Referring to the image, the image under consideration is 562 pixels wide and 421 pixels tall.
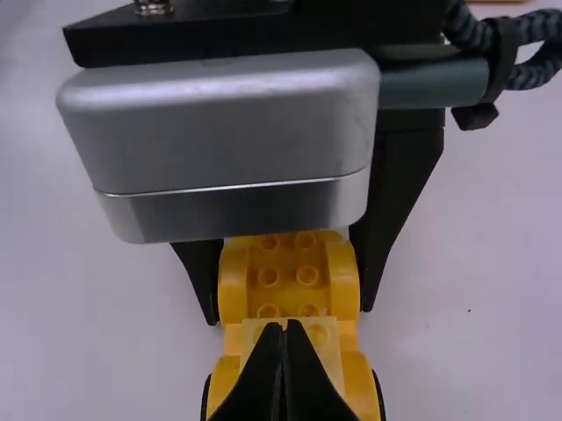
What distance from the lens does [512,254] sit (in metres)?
0.178

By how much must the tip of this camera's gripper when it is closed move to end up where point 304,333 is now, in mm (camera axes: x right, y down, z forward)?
(5, -6, -12)

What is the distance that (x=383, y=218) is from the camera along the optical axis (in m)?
0.123

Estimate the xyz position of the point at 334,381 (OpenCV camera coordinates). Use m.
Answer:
(0.016, 0.051, 0.103)

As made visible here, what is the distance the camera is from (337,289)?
0.421 ft

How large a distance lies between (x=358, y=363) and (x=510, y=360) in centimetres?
8.1

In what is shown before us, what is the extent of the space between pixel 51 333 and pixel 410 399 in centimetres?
15.7

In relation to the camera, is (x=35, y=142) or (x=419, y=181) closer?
(x=419, y=181)

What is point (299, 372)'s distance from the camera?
6.5 centimetres

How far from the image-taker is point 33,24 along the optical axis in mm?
305

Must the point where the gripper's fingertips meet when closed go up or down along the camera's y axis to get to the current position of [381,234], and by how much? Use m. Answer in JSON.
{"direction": "up", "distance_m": 0.027}

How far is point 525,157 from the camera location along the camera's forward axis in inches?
8.65

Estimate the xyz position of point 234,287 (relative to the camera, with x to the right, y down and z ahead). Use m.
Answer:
(-0.018, 0.028, 0.131)

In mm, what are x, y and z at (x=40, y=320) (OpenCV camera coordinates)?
(-110, 48, 155)

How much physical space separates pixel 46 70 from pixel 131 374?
25.0 centimetres

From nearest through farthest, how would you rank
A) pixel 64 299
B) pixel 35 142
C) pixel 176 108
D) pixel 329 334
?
pixel 176 108
pixel 329 334
pixel 64 299
pixel 35 142

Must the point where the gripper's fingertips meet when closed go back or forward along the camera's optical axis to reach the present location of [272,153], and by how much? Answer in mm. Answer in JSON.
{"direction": "back", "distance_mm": 43}

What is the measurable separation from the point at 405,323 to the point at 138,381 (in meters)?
0.119

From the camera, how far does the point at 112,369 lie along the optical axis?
144mm

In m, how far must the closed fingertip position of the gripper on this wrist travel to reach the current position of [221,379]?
0.036

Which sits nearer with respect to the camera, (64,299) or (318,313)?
(318,313)

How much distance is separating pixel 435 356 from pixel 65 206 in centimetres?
20.4

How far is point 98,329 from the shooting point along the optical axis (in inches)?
6.04

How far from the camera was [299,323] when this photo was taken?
3.49 inches

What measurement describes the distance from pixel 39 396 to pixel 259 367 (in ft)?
0.411

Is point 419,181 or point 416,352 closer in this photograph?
point 419,181

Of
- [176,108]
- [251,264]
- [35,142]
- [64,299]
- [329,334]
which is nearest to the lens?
[176,108]
